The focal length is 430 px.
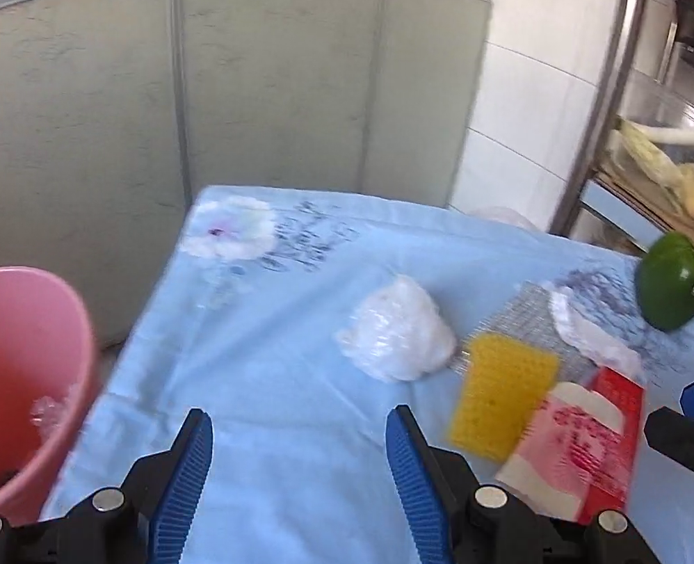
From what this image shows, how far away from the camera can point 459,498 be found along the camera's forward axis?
0.258 feet

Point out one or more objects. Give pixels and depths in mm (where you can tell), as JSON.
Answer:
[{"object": "crumpled white plastic wad", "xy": [395, 332], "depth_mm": 227}, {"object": "yellow sponge", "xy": [503, 394], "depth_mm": 235}, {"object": "light blue tablecloth", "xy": [292, 533], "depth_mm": 178}, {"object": "green bell pepper", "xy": [674, 283]}, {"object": "white tissue", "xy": [591, 336], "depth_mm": 283}, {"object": "metal shelf rack", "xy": [609, 91], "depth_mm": 439}]

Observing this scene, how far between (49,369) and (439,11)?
94.5 cm

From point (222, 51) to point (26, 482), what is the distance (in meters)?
0.619

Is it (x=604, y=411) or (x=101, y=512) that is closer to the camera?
(x=101, y=512)

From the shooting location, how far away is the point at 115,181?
578 mm

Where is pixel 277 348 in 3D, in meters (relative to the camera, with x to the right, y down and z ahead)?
(-0.043, 0.041, 0.264)

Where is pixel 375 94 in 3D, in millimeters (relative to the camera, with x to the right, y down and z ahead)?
(65, -384, 819)

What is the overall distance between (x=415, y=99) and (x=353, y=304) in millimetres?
751

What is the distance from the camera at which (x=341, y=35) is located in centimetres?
68.3

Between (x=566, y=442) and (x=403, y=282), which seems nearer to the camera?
(x=566, y=442)

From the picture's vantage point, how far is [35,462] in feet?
0.537

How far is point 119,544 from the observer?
6.0 centimetres

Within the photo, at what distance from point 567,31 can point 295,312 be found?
924 mm

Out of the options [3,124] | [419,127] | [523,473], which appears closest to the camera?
[523,473]

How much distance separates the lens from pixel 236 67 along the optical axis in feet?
1.977

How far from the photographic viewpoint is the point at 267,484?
196 mm

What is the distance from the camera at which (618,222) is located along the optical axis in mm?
494
